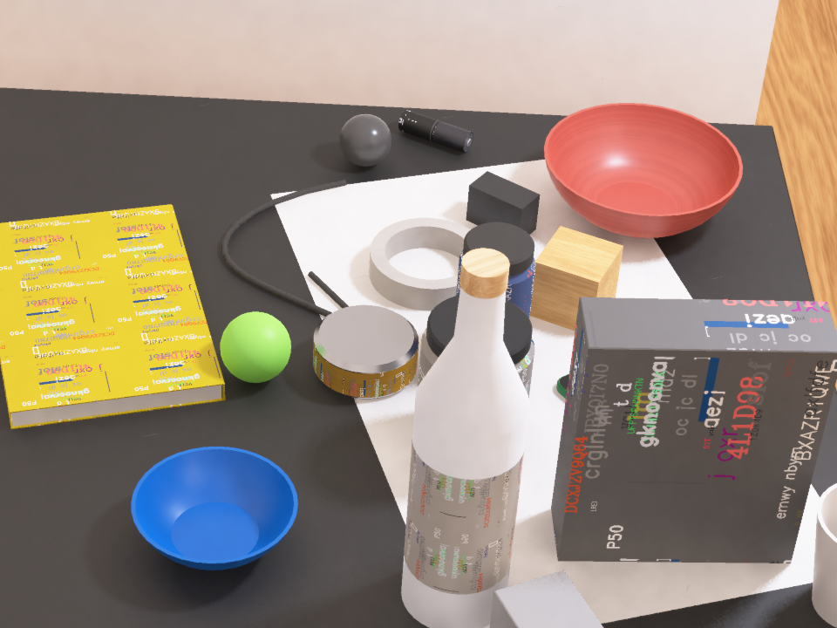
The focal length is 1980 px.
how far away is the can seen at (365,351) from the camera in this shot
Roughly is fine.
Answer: 5 ft
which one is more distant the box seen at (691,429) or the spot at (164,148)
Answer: The spot at (164,148)
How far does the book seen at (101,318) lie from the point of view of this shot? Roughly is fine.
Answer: 5 ft
